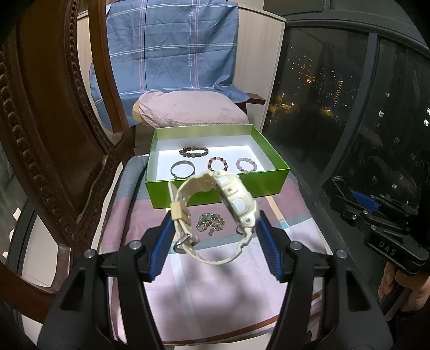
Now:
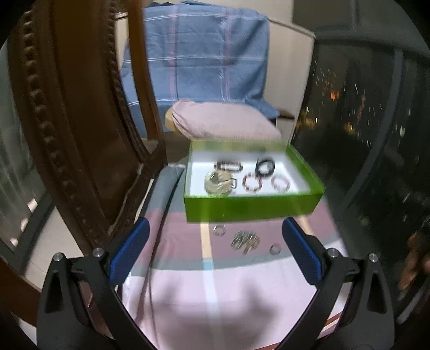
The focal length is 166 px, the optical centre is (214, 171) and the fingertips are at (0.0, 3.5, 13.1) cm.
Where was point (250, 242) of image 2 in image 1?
[215, 223]
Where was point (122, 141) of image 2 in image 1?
[85, 135]
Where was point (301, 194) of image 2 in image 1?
[266, 173]
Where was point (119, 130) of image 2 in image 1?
[82, 125]
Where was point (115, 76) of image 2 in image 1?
[76, 76]
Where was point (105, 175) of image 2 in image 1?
[71, 167]
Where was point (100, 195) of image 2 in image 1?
[67, 187]
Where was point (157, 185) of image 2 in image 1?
[124, 175]
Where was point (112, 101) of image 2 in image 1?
[74, 99]
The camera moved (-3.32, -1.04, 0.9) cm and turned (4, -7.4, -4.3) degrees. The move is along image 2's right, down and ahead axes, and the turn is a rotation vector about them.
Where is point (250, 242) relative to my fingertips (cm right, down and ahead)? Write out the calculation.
In image 1: (215, 223)
Lens distortion: too large to triangulate
Depth ≈ 27.2 cm
Right of the camera ≈ 6.4 cm
Down from the camera ≈ 12.7 cm
From the fingertips = (right, down, depth) - fingertips = (6.4, 12.7, 27.2) - (0.0, 3.5, 13.1) = (6.4, 9.2, 14.1) cm
Is that point where the fingertips would close? no
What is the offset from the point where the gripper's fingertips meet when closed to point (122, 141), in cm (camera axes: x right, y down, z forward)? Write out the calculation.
In image 1: (85, 135)
Lens distortion: too large to triangulate
Depth ≈ 21.1 cm
Right of the camera ≈ -13.4 cm
Down from the camera ≈ -4.4 cm
From the fingertips = (right, down, depth) - fingertips = (-13.4, -4.4, 21.1) - (0.0, 3.5, 13.1) = (-13.4, -7.9, 8.0) cm
Is that point where the fingertips would close? no
